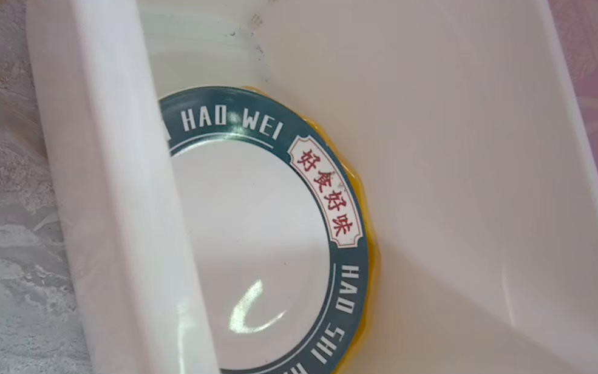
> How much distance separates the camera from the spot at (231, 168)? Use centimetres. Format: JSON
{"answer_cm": 25.6}
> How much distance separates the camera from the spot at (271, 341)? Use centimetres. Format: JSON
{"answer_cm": 23.7}
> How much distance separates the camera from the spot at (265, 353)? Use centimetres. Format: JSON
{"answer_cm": 23.2}
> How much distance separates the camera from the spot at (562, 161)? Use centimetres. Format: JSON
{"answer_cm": 21.8}
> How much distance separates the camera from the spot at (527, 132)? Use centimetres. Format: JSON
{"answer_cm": 22.6}
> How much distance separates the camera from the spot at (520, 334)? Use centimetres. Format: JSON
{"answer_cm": 22.8}
